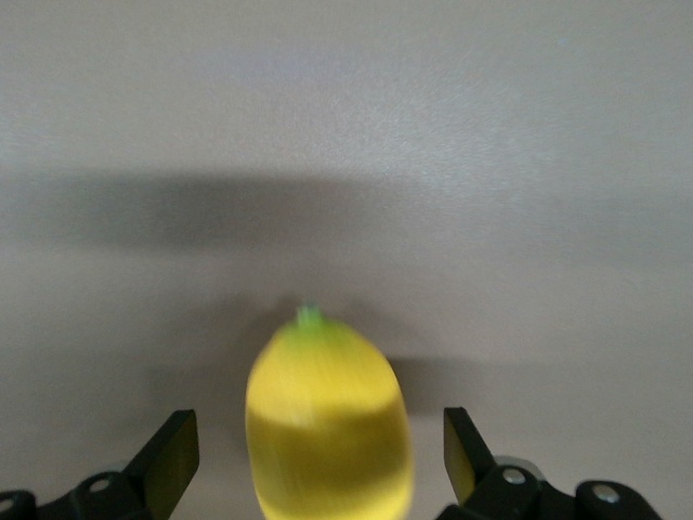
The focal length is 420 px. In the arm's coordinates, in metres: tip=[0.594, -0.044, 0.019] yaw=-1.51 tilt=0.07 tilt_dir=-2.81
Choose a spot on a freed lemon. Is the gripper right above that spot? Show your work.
Freed lemon: pixel (328, 423)
Going straight down, the gripper lands at: (321, 414)
Error right in the picture ≈ 0.003 m
Error up in the picture ≈ 0.015 m (measured parallel to the ground, though from here the point appears below the landing spot)
Picture right, in the arm's axes = (cos(yaw), sin(yaw)) = (cos(-1.51), sin(-1.51)) = (0.061, -0.998)
Picture up, in the arm's axes = (-sin(yaw), cos(yaw)) = (0.998, 0.061)
Move = error right × picture right + error up × picture up = 0.003 × (0.061, -0.998) + 0.015 × (0.998, 0.061) = (0.015, -0.002) m
Goal = tip + move = (0.594, -0.044) + (0.015, -0.002) = (0.609, -0.046) m
Distance to move = √(0.015² + (-0.002)²) = 0.015 m
Lined up (within 0.02 m)? 0.015 < 0.02, so yes
